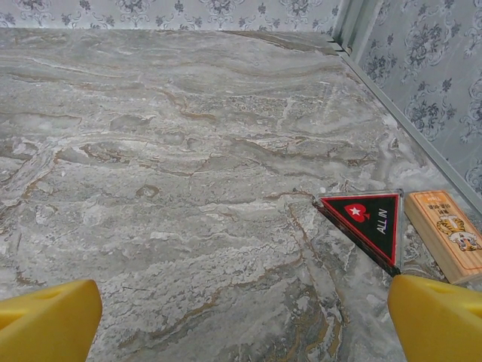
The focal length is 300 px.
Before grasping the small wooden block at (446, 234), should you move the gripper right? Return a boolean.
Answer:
True
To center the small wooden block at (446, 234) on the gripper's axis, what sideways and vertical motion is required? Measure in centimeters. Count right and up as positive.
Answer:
12.6, -3.6
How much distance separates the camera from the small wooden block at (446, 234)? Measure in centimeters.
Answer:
18.1
